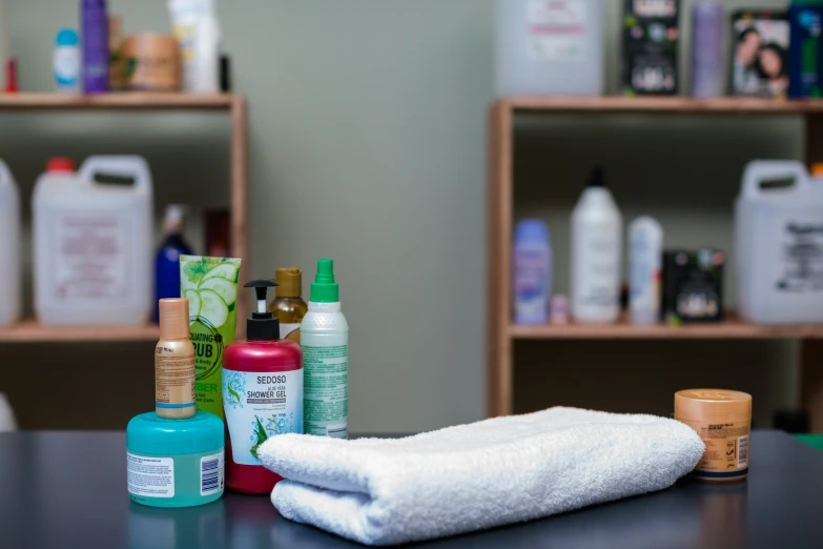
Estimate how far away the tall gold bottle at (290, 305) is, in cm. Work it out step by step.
Opposite edges: (295, 267), (282, 338)
Real span ≈ 6.6 cm
Span in pixels = √((295 − 282)² + (338 − 267)²) = 72 px
Focal length ≈ 870 px
Depth = focal length × real span ÷ span in pixels = 870 × 6.6 ÷ 72 = 79.8 cm
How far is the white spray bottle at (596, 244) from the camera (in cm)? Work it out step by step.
Opposite edges: (596, 166), (596, 322)
Real span ≈ 33.9 cm
Span in pixels = 322 − 166 = 156 px
Depth = focal length × real span ÷ span in pixels = 870 × 33.9 ÷ 156 = 189.1 cm
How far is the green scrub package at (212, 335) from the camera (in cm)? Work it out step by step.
Opposite edges: (210, 256), (202, 411)
Real span ≈ 13.5 cm
Span in pixels = √((210 − 202)² + (411 − 256)²) = 155 px
Depth = focal length × real span ÷ span in pixels = 870 × 13.5 ÷ 155 = 75.8 cm
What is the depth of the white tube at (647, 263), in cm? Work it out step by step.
Opposite edges: (645, 215), (645, 324)
Real span ≈ 23.7 cm
Span in pixels = 324 − 215 = 109 px
Depth = focal length × real span ÷ span in pixels = 870 × 23.7 ÷ 109 = 189.2 cm
